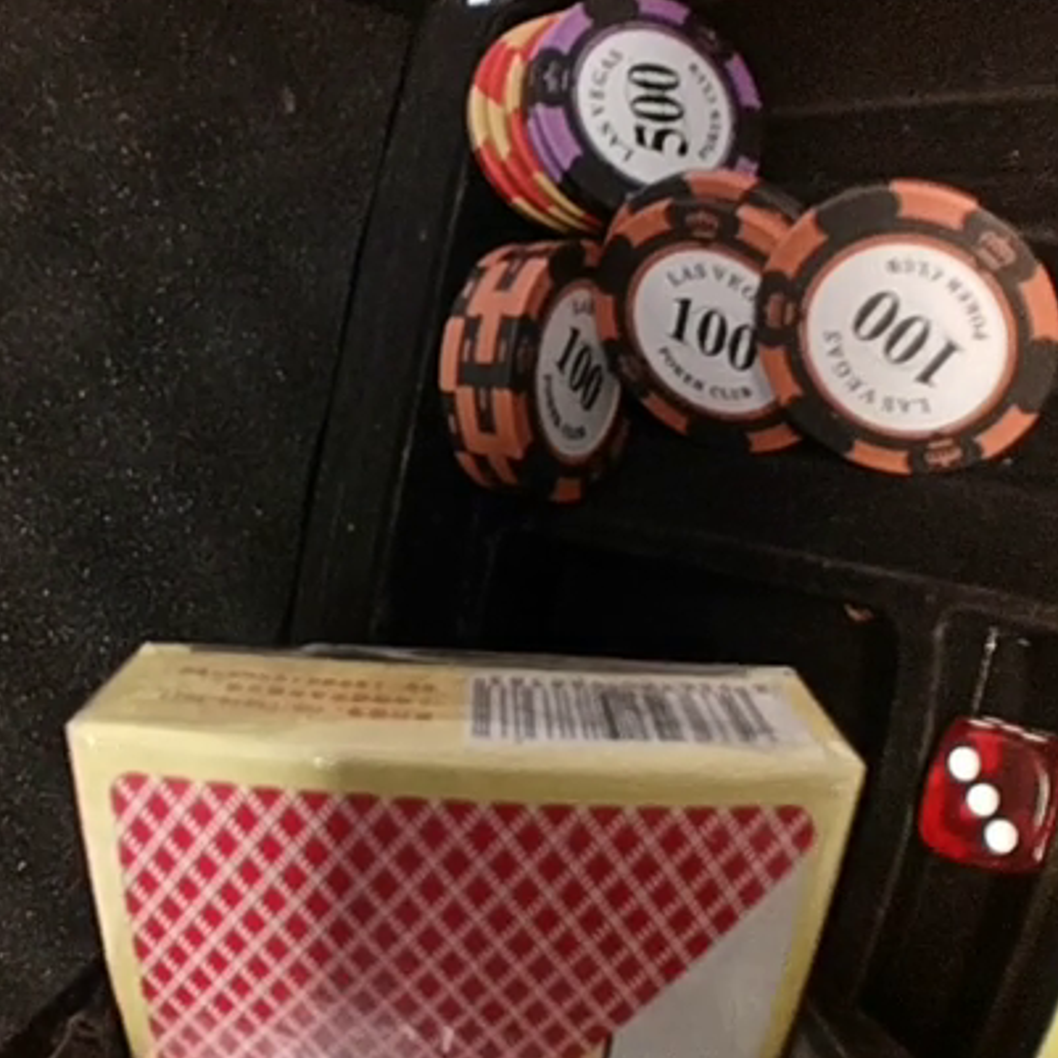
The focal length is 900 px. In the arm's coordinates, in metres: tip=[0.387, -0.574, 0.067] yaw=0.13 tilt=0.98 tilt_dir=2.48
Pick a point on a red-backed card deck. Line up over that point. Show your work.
Red-backed card deck: pixel (449, 922)
Spot straight below the gripper: (449, 993)
Offset right in the image ≈ 0.021 m
Offset up in the image ≈ 0.016 m
Image right, in the arm's axes = (cos(yaw), sin(yaw)) = (cos(0.13), sin(0.13)) = (0.992, 0.130)
Image up, in the arm's axes = (-sin(yaw), cos(yaw)) = (-0.130, 0.992)
Move = offset right * image right + offset up * image up = 0.021 * (0.992, 0.130) + 0.016 * (-0.130, 0.992) = (0.019, 0.019) m
Goal = tip + move = (0.387, -0.574) + (0.019, 0.019) = (0.406, -0.555) m
Length of the move = sqrt(0.019^2 + 0.019^2) = 0.027 m
Lined up already (within 0.02 m)? 0.027 >= 0.02, so no
